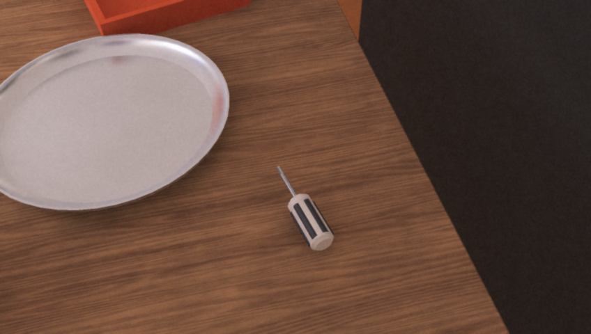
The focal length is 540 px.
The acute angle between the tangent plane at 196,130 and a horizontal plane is 0 deg.
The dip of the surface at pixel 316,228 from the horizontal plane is 7 deg.
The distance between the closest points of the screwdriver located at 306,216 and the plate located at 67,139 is 64 mm.
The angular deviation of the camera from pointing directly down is 40 deg.
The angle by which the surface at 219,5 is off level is 90 deg.
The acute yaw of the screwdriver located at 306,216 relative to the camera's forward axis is 24 deg.
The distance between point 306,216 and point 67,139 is 264 mm.
